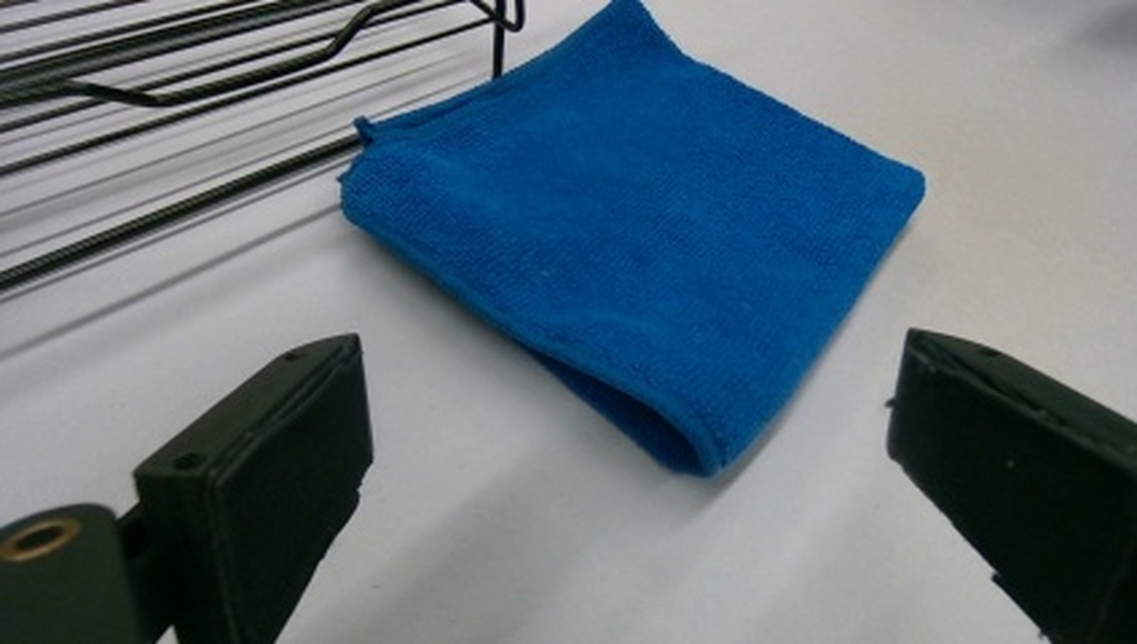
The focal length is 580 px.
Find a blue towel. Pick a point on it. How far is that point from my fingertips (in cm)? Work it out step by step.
Where the fingertips would meet: pixel (618, 361), depth: about 11.4 cm
Blue towel: pixel (650, 218), depth: about 19.4 cm
Ahead = object depth - fingertip depth = 19.4 - 11.4 = 8.0 cm
Right of the fingertips: about 1.7 cm
Down from the fingertips: about -4.2 cm
Distance = sqrt(ahead^2 + right^2 + down^2) = sqrt(8.0^2 + 1.7^2 + (-4.2)^2) = 9.2 cm
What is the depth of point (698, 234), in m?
0.193
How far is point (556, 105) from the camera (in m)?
0.219
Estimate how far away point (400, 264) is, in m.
0.186
